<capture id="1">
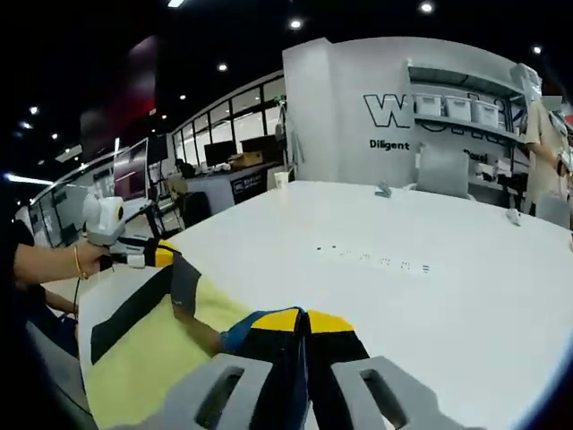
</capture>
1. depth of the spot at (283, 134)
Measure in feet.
7.9 feet.
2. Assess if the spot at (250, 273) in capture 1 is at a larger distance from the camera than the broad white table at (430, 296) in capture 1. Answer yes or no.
Yes.
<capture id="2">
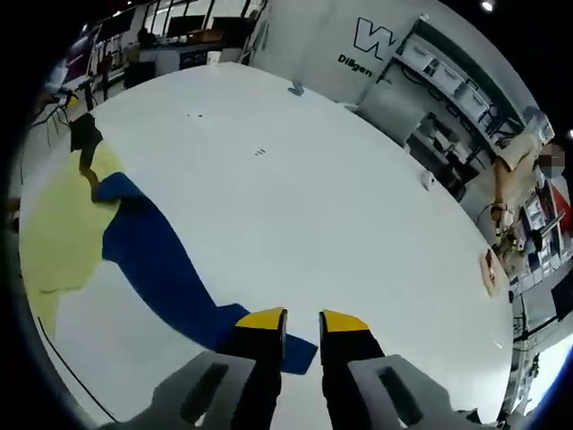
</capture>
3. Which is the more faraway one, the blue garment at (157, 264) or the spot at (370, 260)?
The spot at (370, 260).
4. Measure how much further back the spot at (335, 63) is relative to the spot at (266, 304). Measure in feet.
4.9 feet.
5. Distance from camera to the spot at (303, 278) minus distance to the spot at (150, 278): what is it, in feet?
0.3 feet.
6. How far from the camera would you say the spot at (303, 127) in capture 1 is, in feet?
7.8 feet.
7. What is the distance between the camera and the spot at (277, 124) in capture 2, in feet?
1.5 feet.
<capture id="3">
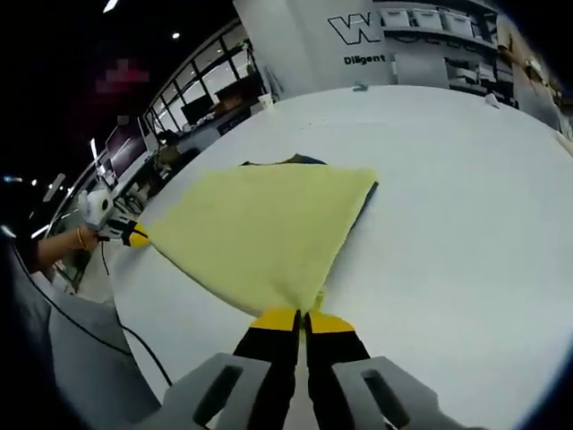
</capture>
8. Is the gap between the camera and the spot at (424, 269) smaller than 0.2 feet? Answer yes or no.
No.
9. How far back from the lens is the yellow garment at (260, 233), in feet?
0.7 feet.
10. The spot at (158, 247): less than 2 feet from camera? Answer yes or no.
Yes.
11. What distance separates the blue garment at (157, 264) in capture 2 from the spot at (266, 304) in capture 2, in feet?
0.5 feet.
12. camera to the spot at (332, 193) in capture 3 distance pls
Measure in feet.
0.7 feet.
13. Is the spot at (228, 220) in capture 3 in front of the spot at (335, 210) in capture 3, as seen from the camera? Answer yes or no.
No.
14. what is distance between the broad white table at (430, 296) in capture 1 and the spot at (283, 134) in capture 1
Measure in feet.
8.4 feet.
